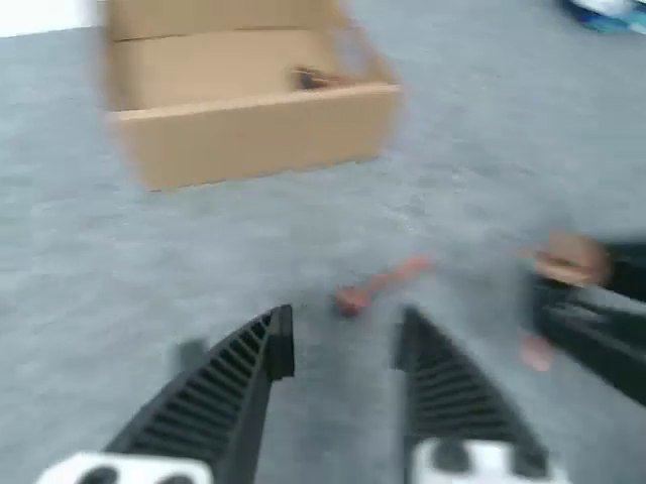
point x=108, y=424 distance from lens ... 198 mm
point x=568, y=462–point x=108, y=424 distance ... 234 mm
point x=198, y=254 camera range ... 239 mm
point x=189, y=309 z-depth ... 227 mm
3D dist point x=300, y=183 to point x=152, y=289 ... 103 mm
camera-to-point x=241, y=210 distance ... 256 mm
